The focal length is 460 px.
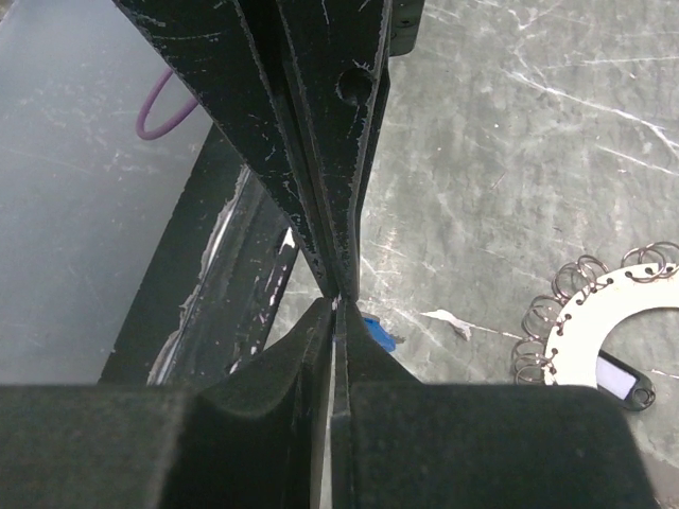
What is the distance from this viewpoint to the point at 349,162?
111 millimetres

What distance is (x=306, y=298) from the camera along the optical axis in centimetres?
33.1

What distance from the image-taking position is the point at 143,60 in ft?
1.553

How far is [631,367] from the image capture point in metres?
0.250

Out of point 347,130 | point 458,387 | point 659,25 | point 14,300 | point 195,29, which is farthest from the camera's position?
point 14,300

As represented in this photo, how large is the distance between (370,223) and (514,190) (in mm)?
103

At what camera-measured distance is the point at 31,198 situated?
17.63 inches

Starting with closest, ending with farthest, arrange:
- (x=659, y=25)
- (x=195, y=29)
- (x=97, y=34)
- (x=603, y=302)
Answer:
(x=195, y=29) < (x=603, y=302) < (x=659, y=25) < (x=97, y=34)

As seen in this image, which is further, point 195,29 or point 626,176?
point 626,176

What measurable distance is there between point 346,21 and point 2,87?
0.611 meters

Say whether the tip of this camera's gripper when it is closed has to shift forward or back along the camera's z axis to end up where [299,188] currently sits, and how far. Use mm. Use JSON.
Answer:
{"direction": "back", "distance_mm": 31}

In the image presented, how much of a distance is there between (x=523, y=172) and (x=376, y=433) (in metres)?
0.320

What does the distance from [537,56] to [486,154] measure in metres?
0.093

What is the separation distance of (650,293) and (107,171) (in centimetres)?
44.3

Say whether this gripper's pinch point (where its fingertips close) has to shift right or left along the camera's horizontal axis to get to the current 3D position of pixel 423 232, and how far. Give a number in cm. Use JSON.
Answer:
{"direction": "right", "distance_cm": 6.1}

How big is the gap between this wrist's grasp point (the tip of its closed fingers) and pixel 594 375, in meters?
0.188

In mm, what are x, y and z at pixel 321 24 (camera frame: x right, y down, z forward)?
(-3, -42, 84)

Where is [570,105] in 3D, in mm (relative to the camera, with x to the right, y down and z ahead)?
(166, -107, 325)

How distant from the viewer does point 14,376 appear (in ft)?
1.235

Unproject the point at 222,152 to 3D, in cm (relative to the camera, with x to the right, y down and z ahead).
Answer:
(-10.0, -8.8, 39.6)

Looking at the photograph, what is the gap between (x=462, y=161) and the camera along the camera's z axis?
333mm

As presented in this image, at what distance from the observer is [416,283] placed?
0.311m

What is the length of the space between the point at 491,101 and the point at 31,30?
1.822ft

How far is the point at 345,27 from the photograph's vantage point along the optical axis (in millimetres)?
85

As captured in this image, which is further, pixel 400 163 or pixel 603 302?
pixel 400 163

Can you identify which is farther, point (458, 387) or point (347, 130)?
point (347, 130)

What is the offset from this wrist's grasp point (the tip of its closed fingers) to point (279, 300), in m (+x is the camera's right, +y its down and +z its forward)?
(-0.041, 0.015, 0.186)
